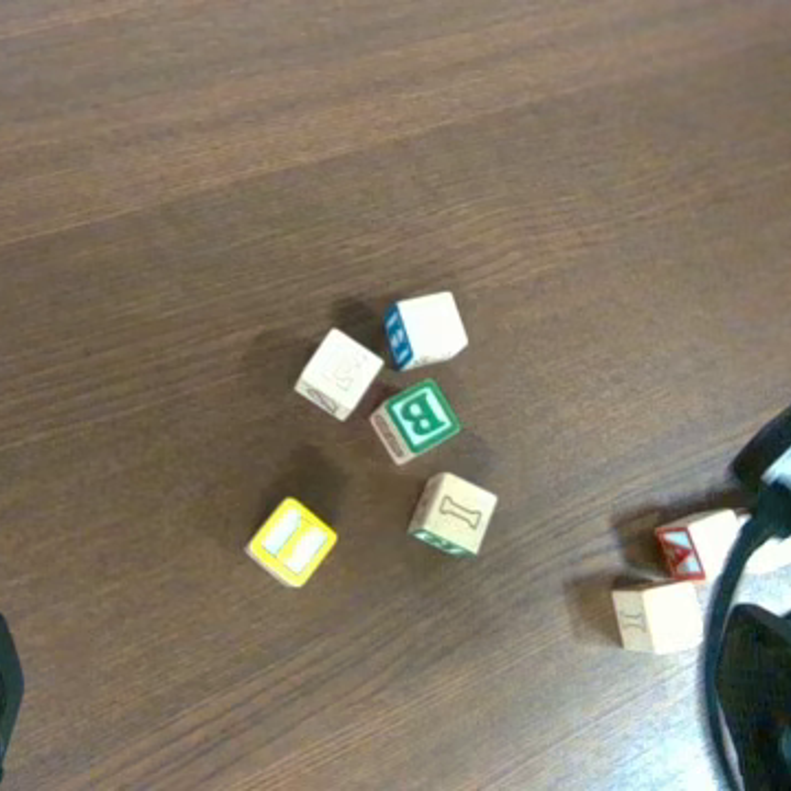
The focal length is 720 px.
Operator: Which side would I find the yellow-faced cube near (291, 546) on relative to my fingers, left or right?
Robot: Left
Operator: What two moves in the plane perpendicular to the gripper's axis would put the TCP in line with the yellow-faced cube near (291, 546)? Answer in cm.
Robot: Left: 3.7 cm; down: 12.9 cm
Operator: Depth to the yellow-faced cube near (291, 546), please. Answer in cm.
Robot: Approx. 32.1 cm
